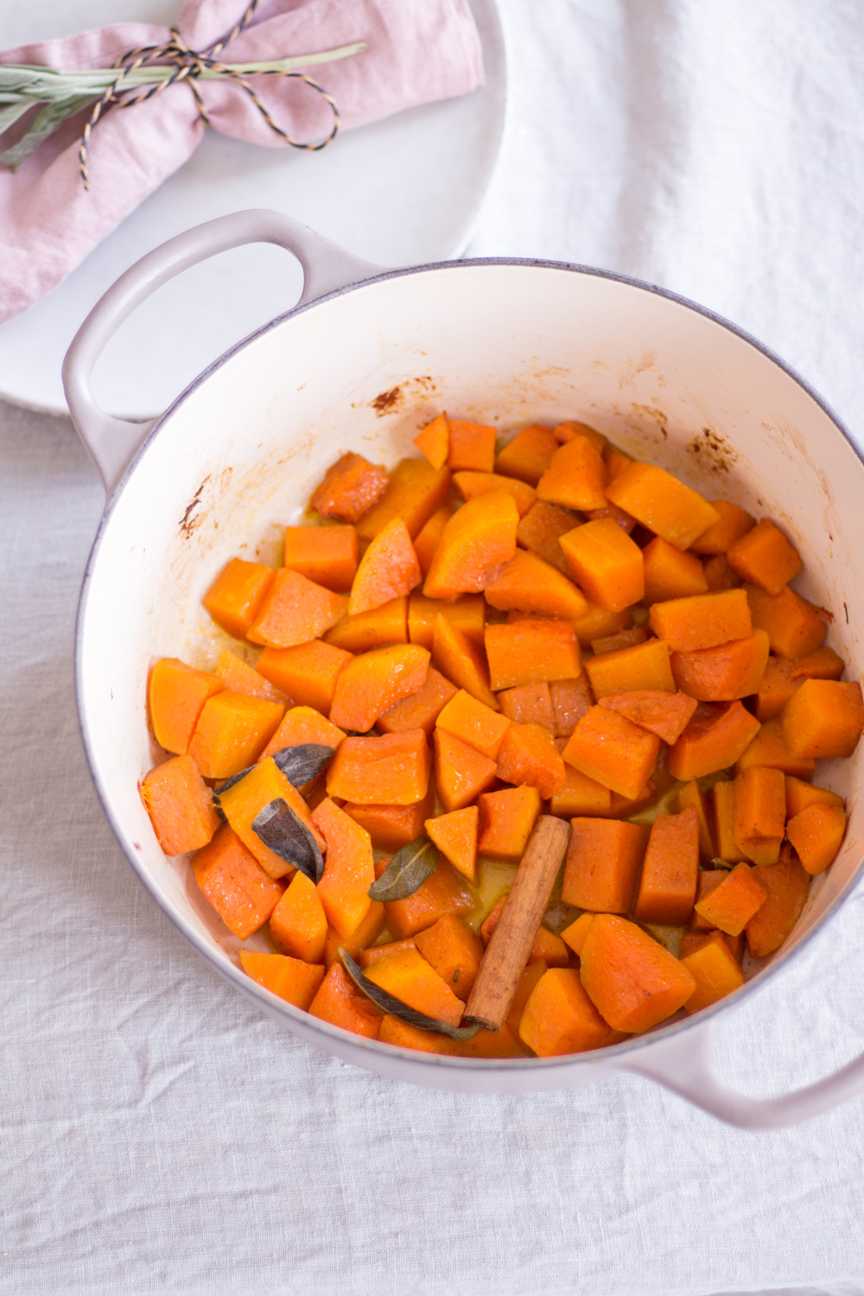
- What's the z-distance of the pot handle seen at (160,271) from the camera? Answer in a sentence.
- The pot handle seen at (160,271) lies at roughly 17.4 inches from the camera.
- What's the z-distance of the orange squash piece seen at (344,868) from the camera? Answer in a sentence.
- Seen from the camera, the orange squash piece seen at (344,868) lies at a depth of 18.7 inches.
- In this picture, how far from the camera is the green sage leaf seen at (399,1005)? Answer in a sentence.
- In camera coordinates, the green sage leaf seen at (399,1005) has a depth of 17.8 inches.
